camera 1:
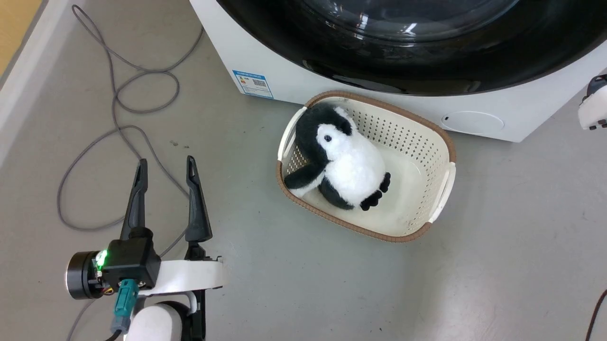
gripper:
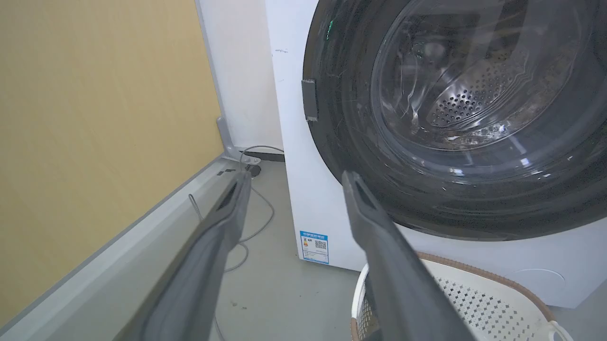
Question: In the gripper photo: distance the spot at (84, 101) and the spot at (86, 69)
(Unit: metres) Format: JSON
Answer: {"answer_m": 0.082}

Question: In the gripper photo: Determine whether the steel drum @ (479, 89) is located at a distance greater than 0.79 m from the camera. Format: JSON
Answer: {"answer": false}

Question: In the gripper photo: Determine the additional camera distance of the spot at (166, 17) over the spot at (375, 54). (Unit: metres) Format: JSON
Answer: {"answer_m": 0.435}

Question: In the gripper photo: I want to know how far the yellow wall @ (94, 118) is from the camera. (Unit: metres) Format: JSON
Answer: {"answer_m": 0.618}

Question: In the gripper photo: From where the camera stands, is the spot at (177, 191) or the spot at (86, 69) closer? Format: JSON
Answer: {"answer": "spot at (86, 69)"}

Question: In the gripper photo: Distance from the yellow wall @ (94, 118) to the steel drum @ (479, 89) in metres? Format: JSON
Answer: {"answer_m": 0.878}

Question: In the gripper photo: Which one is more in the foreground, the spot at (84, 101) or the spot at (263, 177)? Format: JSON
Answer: {"answer": "spot at (84, 101)"}

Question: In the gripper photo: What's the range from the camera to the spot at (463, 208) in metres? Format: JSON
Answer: {"answer_m": 0.374}

